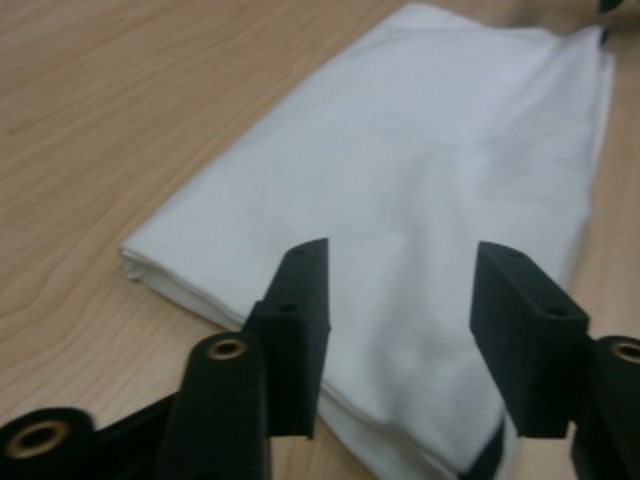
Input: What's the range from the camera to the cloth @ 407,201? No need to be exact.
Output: ~21 centimetres
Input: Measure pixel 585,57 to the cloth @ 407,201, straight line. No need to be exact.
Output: ~21 centimetres
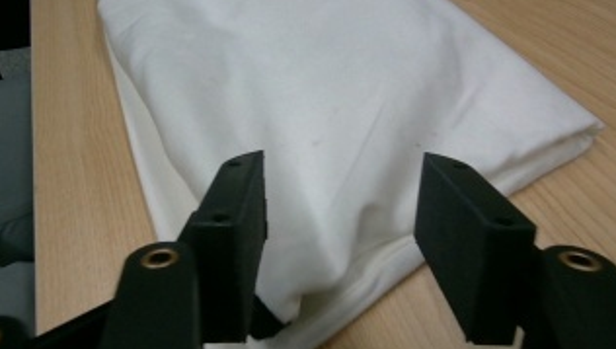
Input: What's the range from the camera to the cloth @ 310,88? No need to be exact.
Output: ~19 centimetres
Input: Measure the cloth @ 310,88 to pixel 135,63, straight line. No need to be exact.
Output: ~9 centimetres
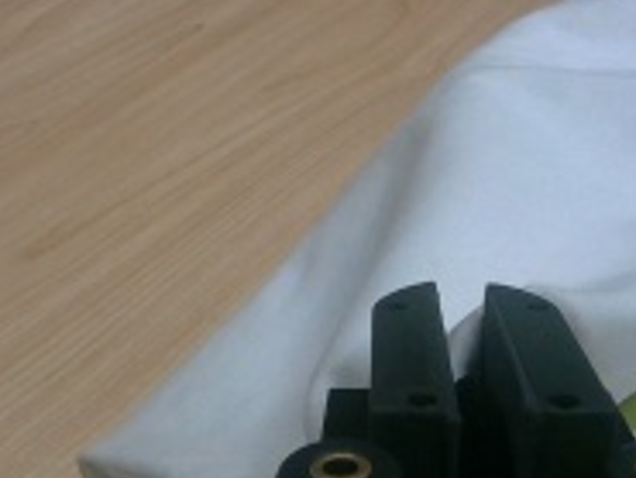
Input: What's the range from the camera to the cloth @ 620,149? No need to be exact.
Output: ~16 centimetres
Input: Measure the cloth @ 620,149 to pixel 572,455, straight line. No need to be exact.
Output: ~11 centimetres
